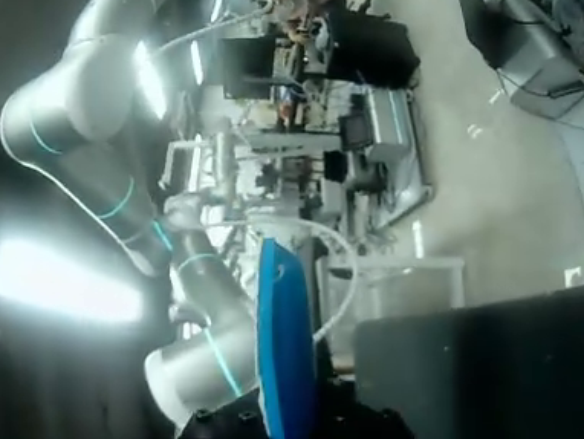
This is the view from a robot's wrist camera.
Between the spot at pixel (100, 68) and the spot at pixel (74, 289), the one more in the foreground is the spot at pixel (100, 68).
Comparing the spot at pixel (430, 13) with the spot at pixel (58, 390), the nearer to the camera is the spot at pixel (430, 13).
The distance separating the spot at pixel (74, 289) and the spot at pixel (100, 68) is roughly 2.62 meters.
By my estimate, the spot at pixel (431, 302) is 1.60 meters from the camera.
Measured in 3D, the distance from the spot at pixel (519, 364) to the spot at pixel (431, 302) is 1.57 meters.
Of the spot at pixel (519, 364) and the spot at pixel (379, 139), the shallower in depth is the spot at pixel (519, 364).
